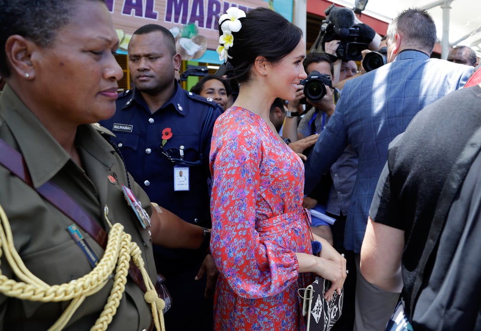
Compute the real length of the name tag at (82, 245). Give it in feet. Leave out the unit.
=> 0.3
Planning a pinch grasp: is the dslr camera at (315, 86) narrower than the 0.6 feet finger gap? Write 1 for yes and 0 for no.
=> 1
Before the grasp: does the video camera at (343, 34) fit within a 2 feet grip aperture? Write 1 for yes and 0 for no.
=> 1
Before I pick it up, is the name tag at (82, 245) wider than 0.1 feet? Write 1 for yes and 0 for no.
=> 0
